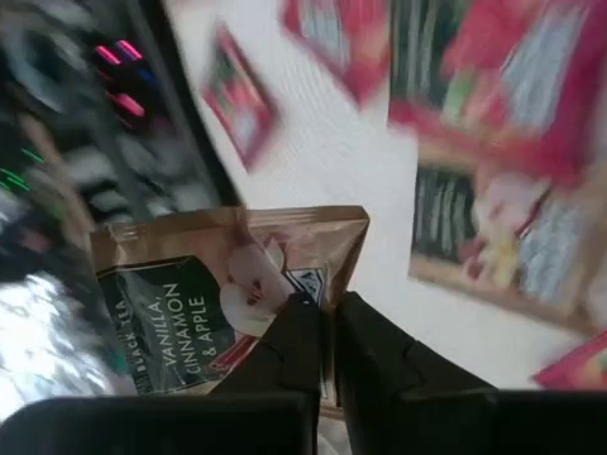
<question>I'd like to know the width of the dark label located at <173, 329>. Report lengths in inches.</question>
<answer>1.1 in</answer>
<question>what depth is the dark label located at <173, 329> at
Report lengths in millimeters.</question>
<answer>104 mm</answer>
